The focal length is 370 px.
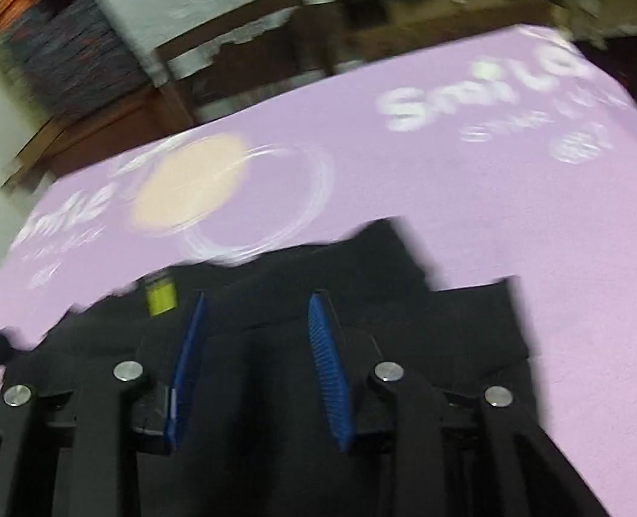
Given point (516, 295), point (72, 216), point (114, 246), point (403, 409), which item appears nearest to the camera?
point (403, 409)

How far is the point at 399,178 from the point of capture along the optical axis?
0.997 ft

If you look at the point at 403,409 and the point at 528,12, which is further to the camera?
the point at 528,12

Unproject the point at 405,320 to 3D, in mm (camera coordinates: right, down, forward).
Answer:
(45, 33, 188)

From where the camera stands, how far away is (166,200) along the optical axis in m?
0.396

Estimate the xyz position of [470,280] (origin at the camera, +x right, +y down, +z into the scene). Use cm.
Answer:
(9.8, 1.6, 22.6)

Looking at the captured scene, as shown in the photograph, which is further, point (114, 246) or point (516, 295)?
point (114, 246)

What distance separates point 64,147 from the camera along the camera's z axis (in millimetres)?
1091

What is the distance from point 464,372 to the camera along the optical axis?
0.541 ft

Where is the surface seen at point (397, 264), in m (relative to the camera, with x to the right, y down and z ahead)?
(0.045, 0.004, 0.209)

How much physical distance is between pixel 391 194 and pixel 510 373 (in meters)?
0.179

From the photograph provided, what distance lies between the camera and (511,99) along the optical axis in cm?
31.0

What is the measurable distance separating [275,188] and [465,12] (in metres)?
0.852

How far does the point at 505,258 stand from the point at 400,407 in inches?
7.48

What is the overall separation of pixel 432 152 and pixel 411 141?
0.027 metres

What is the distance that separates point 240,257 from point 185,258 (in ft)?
0.201

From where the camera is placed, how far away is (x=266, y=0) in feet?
2.003

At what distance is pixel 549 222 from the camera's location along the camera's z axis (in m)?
0.227

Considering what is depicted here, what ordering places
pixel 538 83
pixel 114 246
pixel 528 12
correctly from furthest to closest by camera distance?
pixel 528 12 > pixel 114 246 > pixel 538 83

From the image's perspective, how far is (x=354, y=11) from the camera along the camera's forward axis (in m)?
0.866

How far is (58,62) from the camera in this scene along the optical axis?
0.972 meters

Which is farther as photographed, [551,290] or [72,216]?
[72,216]

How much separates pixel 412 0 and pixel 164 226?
0.882 m
